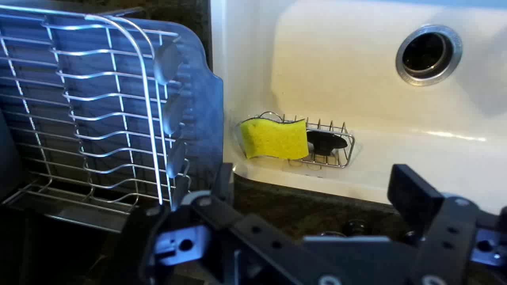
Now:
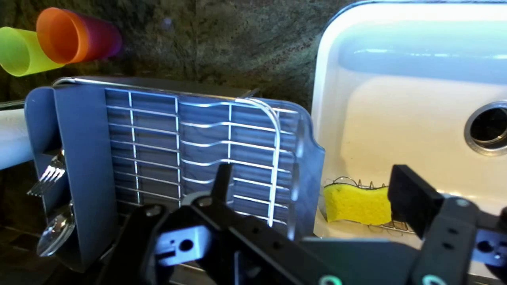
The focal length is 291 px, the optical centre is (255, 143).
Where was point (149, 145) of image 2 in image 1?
[34, 80]
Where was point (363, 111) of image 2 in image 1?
[292, 39]
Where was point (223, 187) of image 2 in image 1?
on the gripper
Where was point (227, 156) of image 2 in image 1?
[117, 90]
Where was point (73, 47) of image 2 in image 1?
out of view
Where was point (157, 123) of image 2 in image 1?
[36, 54]
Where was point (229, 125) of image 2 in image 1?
[111, 53]
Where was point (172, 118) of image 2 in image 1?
[48, 46]
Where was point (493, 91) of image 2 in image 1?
[426, 13]
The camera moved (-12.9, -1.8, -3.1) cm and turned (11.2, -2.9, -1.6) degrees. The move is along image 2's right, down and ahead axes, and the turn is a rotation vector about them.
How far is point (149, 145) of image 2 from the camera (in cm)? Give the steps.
Match in image 1: (34, 80)
Lens distortion: small
Without the rotation = (34, 80) rotated by (-11.2, 2.9, 1.6) degrees = (62, 133)
Parallax in x = 62 − 149 = -87 px
Pixels from centre = 62 − 255 = -193 px
Depth = (focal length × move right − pixels from centre × move ahead) / parallax = (291 × (-12.9) − (-193) × (-3.1)) / (-87) = (-3753.9 − 598.3) / (-87) = -4352.2 / (-87) = 50.0 cm
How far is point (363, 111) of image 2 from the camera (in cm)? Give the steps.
Match in image 1: (292, 39)
Lens distortion: small
Without the rotation = (292, 39) rotated by (-11.2, 2.9, 1.6) degrees = (307, 100)
Parallax in x = 307 − 363 = -56 px
Pixels from centre = 307 − 255 = 52 px
Depth = (focal length × move right − pixels from centre × move ahead) / parallax = (291 × (-12.9) − 52 × (-3.1)) / (-56) = (-3753.9 − (-161.2)) / (-56) = -3592.7 / (-56) = 64.2 cm
